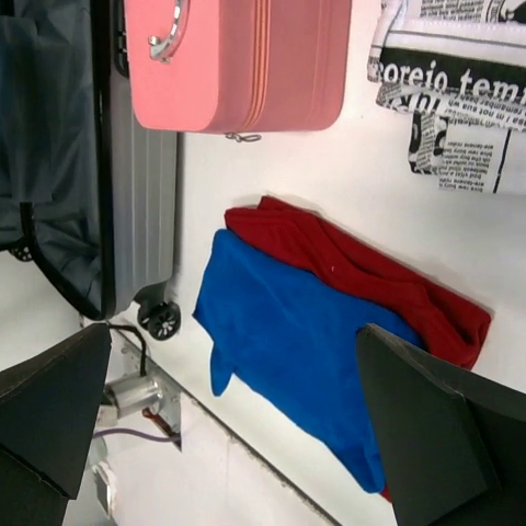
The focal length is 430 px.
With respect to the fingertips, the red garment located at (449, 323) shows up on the right side of the frame.
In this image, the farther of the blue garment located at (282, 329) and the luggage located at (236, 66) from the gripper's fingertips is the blue garment.
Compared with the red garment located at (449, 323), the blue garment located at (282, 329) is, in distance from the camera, farther.
